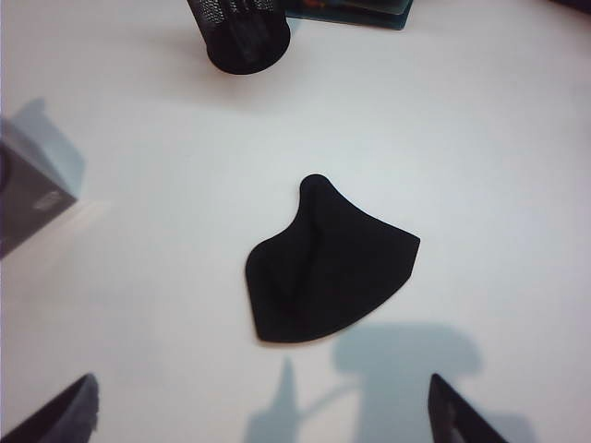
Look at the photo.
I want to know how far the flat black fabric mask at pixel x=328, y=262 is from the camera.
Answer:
30 cm
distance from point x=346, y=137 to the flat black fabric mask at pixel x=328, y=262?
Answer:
11 cm
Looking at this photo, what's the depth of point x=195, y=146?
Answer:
37 cm
